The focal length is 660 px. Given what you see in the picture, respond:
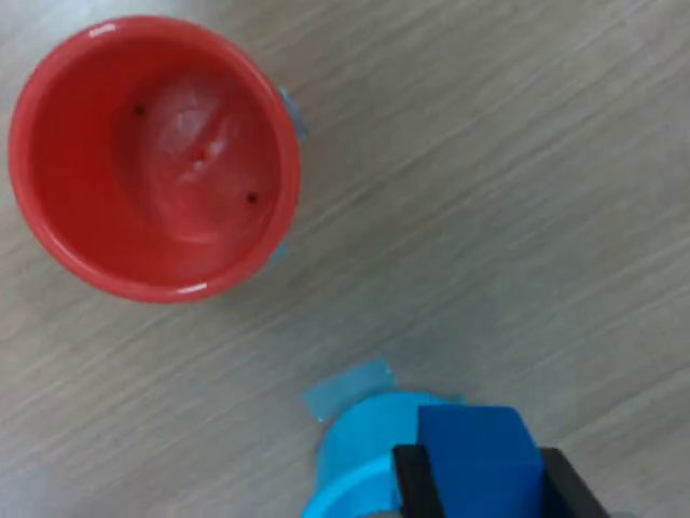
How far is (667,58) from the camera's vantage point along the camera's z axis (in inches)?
11.17

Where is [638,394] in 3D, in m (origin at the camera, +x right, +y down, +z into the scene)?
(0.141, 0.064, 0.319)

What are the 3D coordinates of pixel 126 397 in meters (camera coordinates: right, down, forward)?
(-0.104, 0.065, 0.317)

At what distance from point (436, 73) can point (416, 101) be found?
0.014 m

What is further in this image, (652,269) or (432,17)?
(652,269)

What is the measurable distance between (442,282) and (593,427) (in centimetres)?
10.5

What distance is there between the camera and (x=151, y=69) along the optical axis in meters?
0.263

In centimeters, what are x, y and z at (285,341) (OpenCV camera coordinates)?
(-2.8, 3.8, 31.1)

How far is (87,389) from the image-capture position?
31.5cm

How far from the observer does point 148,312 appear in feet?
1.008

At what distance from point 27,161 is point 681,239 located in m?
0.271

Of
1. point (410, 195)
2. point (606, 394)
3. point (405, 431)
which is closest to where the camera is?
point (405, 431)

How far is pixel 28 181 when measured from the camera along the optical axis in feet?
0.725

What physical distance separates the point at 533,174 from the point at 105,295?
20.2 cm

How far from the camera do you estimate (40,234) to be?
22.3 cm

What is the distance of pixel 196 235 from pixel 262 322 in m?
0.051

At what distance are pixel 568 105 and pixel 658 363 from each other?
13.0 cm

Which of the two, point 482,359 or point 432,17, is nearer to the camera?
point 432,17

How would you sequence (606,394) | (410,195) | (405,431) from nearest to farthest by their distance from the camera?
(405,431) < (410,195) < (606,394)

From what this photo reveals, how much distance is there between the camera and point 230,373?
12.38 inches

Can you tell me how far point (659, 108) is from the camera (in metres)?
0.288

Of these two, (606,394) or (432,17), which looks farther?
(606,394)

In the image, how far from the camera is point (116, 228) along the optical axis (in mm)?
261
